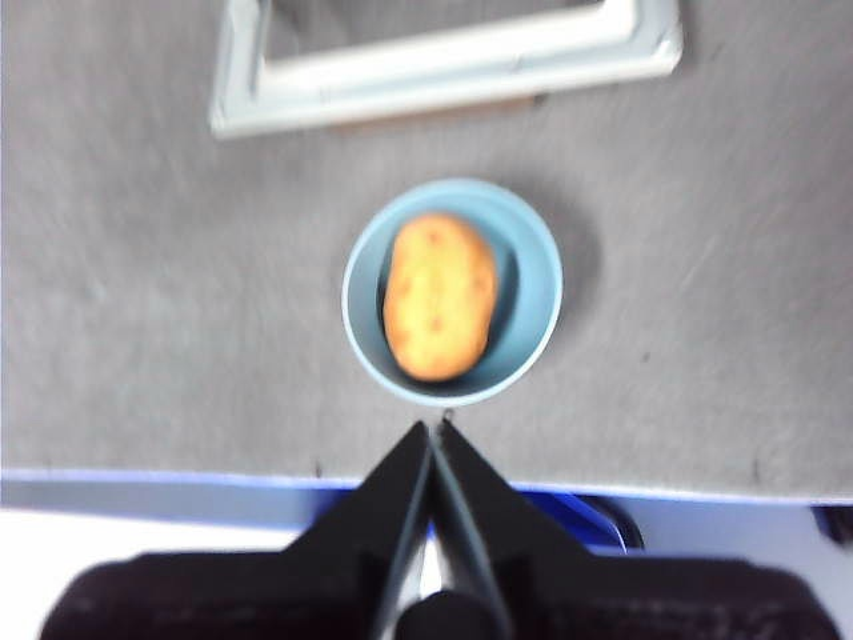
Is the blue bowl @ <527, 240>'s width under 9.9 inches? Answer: yes
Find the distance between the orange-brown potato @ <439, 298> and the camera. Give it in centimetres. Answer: 30.5
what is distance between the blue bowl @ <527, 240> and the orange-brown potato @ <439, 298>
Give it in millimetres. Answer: 62
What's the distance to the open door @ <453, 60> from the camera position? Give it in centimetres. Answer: 37.3
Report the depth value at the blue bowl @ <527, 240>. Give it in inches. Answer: 12.9
